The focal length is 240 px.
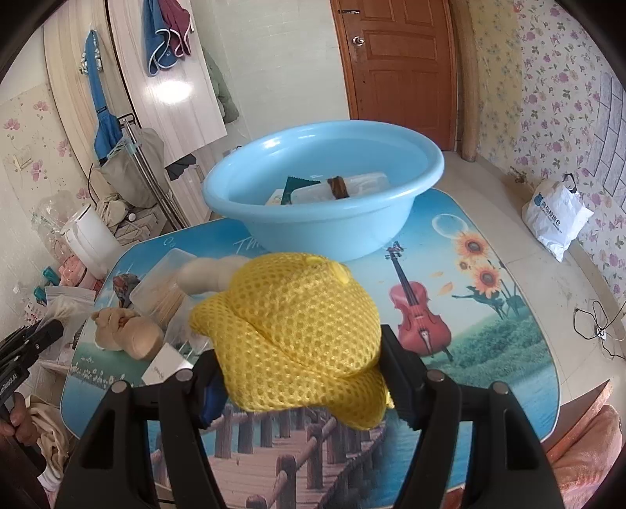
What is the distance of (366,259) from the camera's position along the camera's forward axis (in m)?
0.24

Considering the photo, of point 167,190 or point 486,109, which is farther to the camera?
point 486,109

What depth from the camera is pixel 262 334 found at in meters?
0.08

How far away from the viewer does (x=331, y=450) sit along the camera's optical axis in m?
0.12

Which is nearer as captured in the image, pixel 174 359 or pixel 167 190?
pixel 174 359

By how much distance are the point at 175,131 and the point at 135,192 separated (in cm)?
30.1

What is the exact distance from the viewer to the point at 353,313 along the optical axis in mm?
88

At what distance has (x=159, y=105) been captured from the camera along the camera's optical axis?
64.4cm

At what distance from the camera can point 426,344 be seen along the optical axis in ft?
0.54

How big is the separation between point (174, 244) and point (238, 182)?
0.16 m

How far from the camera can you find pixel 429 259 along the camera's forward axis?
0.735 feet

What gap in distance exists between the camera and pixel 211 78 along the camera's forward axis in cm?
89.5

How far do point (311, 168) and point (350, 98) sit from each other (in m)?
1.34

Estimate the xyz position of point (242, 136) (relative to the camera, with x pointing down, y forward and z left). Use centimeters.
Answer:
(-83.5, 137.1, 44.9)

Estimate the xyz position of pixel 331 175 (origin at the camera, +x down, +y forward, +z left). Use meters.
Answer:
(-0.128, 0.330, -0.030)

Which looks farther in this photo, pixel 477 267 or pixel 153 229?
pixel 153 229

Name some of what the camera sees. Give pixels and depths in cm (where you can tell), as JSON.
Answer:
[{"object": "clear plastic box", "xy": [164, 285]}, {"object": "white bag", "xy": [555, 223]}, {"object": "light blue basin", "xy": [324, 204], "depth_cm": 14.7}, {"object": "yellow mesh cap", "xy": [297, 320]}, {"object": "table", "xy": [488, 313], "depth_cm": 16.7}]

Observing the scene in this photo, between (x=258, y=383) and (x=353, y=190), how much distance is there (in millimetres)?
143
